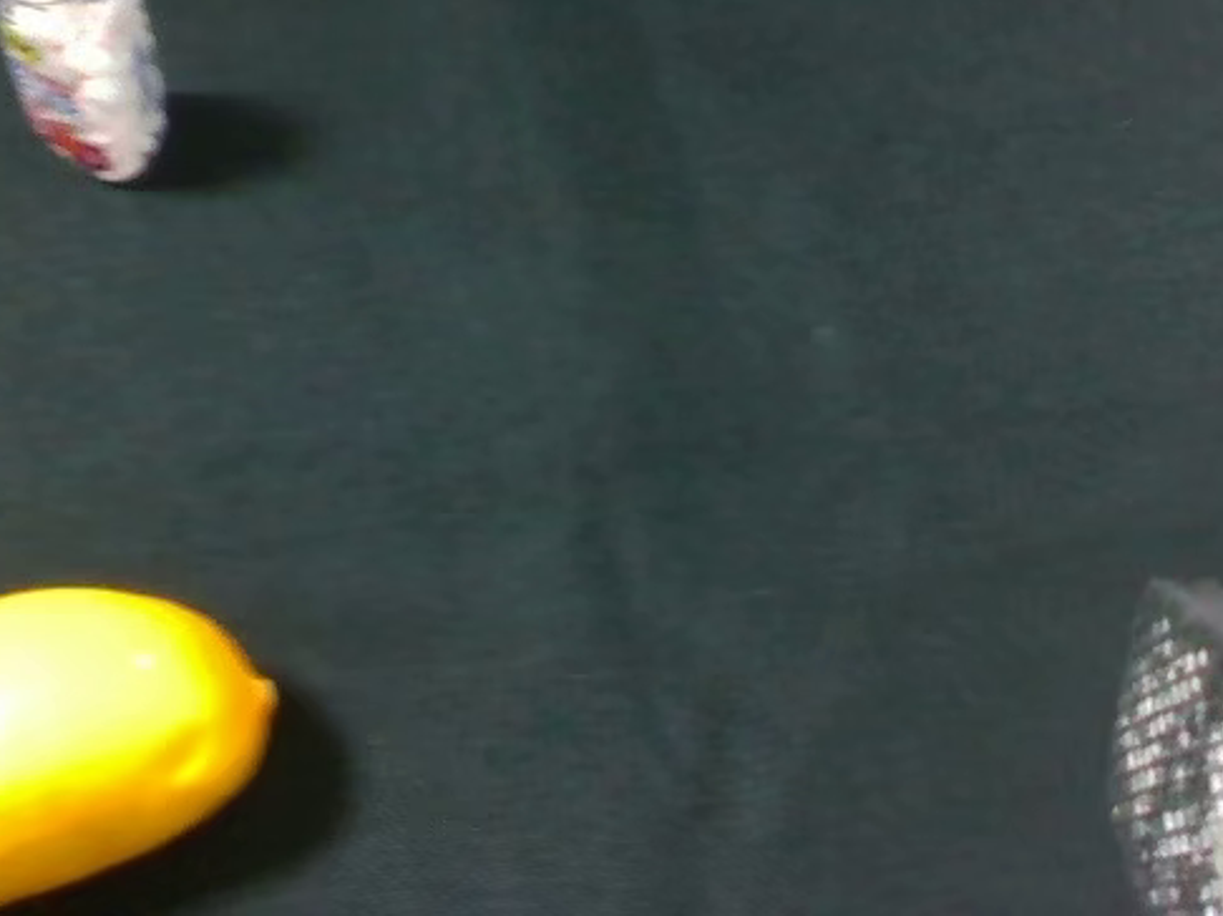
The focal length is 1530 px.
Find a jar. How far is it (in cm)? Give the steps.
Position in the image: (71, 23)
Endpoints: (7, 58), (145, 12)
Apparent size = √((145 - 7)² + (58 - 12)²) = 145 px
Actual size ≈ 4.1 cm
Distance = focal length × actual size / apparent size = 1530 × 4.1 / 145 = 43.3 cm
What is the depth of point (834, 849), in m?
0.36
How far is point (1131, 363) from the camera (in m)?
0.45
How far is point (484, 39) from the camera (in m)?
0.51
